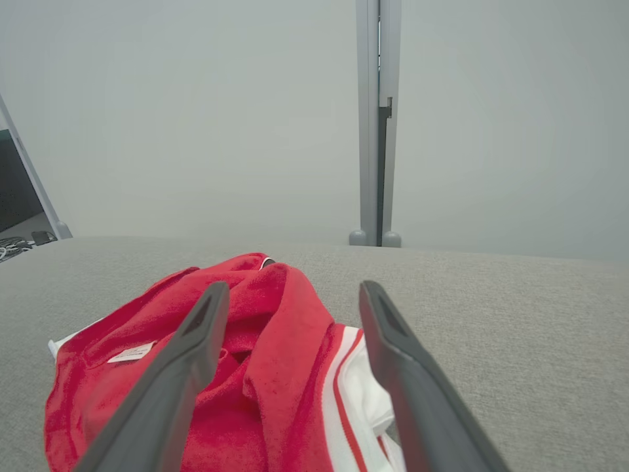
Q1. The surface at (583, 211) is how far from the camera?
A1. Relative to the camera, the surface at (583, 211) sits at a depth of 0.604 meters.

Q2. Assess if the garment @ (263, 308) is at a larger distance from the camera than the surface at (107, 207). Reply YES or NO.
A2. NO

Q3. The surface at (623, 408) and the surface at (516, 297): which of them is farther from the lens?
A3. For the surface at (623, 408) versus the surface at (516, 297), the deeper object is the surface at (516, 297).

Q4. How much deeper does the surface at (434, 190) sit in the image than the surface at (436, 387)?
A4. Relative to the surface at (436, 387), the surface at (434, 190) is further back by 0.592 meters.

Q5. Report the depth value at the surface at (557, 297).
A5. From the lens, the surface at (557, 297) is about 0.285 meters away.

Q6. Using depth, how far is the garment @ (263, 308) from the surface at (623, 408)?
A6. The direct distance between the garment @ (263, 308) and the surface at (623, 408) works out to 0.215 meters.

